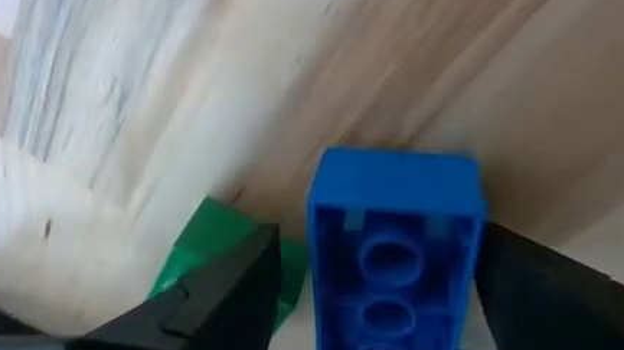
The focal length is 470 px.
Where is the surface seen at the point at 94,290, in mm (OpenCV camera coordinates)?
(-71, 38, 157)

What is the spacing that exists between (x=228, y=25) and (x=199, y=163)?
3.7 centimetres

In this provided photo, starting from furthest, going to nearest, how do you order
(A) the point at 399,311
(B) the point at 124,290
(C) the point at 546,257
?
(B) the point at 124,290, (A) the point at 399,311, (C) the point at 546,257

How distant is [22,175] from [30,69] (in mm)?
35

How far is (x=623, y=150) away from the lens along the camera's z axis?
9.6 cm

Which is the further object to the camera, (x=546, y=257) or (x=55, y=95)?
(x=55, y=95)

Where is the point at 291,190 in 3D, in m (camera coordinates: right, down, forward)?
(-0.005, 0.004, 0.118)

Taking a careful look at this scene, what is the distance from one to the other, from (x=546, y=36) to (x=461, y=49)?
1.6 centimetres

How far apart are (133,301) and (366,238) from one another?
99mm

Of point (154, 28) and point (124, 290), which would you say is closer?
point (154, 28)

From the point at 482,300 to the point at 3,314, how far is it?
0.17 metres

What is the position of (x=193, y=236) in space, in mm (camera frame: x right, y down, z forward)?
(-29, 15, 115)

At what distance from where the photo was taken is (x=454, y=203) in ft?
0.28

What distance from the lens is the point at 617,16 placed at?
8.2 centimetres

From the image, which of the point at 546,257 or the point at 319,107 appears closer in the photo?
the point at 546,257

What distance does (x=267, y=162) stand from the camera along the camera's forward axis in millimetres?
115

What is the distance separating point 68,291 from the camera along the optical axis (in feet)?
0.52

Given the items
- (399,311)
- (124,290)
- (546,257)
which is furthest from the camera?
(124,290)

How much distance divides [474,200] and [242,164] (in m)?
0.06

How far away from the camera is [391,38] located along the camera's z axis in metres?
0.09

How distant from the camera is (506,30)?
0.286 feet

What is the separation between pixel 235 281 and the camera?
0.247 feet

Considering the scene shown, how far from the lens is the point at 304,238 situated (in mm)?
127
